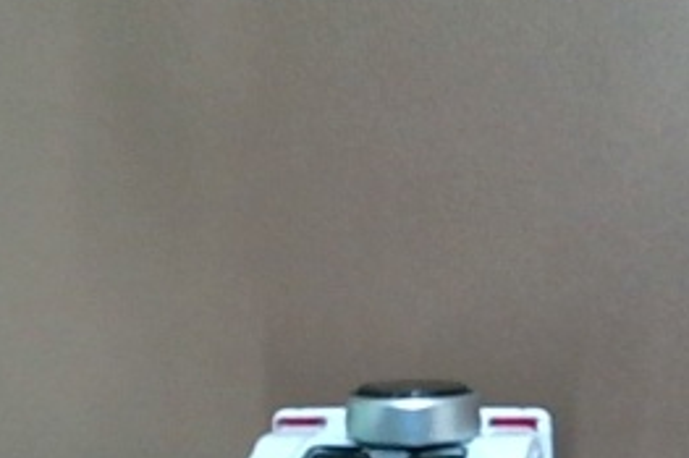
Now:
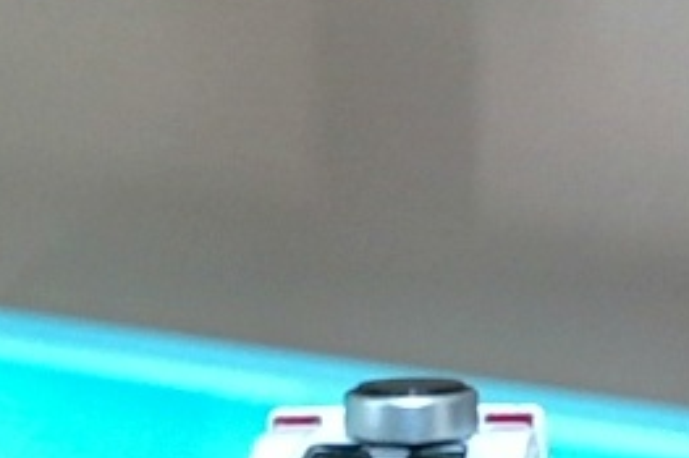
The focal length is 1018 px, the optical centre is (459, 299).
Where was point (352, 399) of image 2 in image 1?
moved
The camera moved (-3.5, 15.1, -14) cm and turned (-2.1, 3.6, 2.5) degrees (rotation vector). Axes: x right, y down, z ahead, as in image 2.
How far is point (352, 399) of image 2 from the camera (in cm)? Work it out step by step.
Match in image 1: it moved, so can't triangulate
Depth by eye ≈ 14.3 cm
